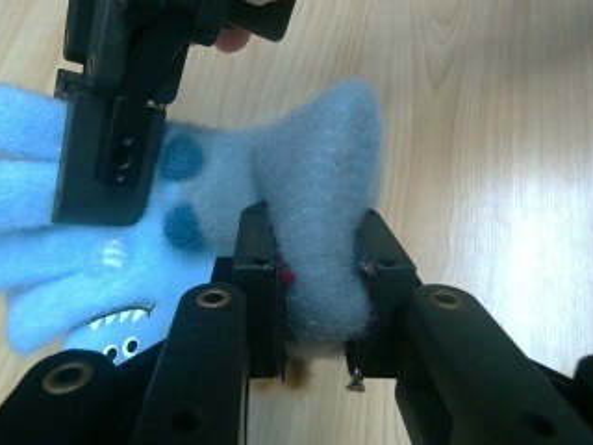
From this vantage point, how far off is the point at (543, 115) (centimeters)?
21.3 cm
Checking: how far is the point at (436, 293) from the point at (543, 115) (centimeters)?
18.6 cm
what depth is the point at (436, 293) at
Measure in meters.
0.072 m
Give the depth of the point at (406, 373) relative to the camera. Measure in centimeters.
7.5 cm
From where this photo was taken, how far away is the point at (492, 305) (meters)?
0.184 m
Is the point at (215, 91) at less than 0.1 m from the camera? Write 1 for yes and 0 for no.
0
